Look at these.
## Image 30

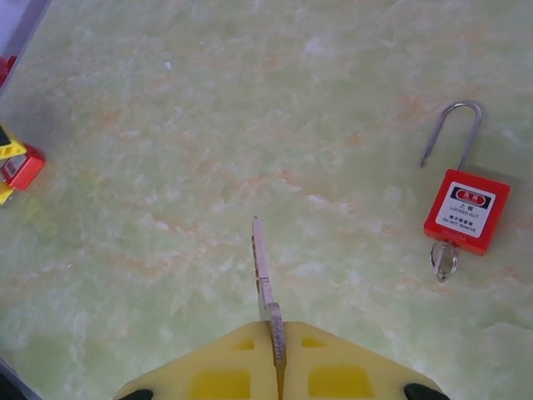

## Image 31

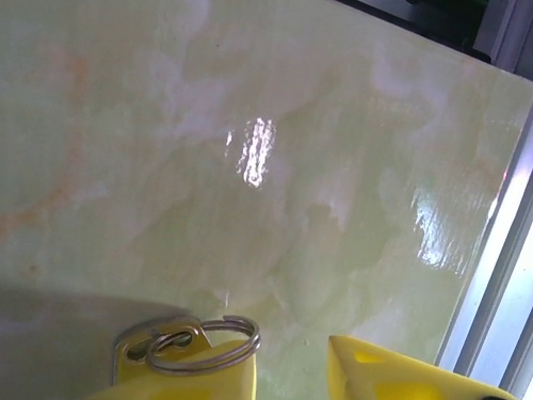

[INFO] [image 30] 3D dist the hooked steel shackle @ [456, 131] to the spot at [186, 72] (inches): 11.0
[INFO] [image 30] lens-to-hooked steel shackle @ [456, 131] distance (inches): 11.2
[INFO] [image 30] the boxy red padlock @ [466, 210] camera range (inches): 9.8
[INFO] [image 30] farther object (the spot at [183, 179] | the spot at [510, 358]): spot at [183, 179]
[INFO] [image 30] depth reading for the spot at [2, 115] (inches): 22.2
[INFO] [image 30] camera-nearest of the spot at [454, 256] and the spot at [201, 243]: spot at [454, 256]
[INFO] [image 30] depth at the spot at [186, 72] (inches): 16.7
